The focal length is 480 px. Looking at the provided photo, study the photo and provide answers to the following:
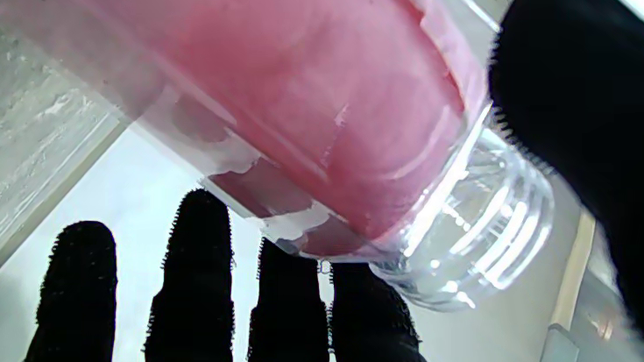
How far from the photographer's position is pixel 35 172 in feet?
0.937

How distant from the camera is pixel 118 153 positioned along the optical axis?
1.709 feet

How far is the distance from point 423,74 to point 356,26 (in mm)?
15

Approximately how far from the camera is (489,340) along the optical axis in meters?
0.658

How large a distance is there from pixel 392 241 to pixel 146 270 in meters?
0.474

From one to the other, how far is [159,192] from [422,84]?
1.619 feet

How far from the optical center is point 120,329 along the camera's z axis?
0.482 m

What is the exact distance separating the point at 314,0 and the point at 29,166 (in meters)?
0.246

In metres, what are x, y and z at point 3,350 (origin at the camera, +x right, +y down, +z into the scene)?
(-0.294, 0.156, 0.426)

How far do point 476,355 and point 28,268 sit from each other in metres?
0.542

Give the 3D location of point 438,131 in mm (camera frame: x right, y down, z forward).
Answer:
(20, -9, 85)

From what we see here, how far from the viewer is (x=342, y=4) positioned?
0.080m

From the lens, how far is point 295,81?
80mm

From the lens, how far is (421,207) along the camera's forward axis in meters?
0.085

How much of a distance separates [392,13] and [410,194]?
0.102 feet

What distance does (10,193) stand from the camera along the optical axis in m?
0.270

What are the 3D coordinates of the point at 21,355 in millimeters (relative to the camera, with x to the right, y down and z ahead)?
(-282, 163, 433)

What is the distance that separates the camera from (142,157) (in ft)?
1.748
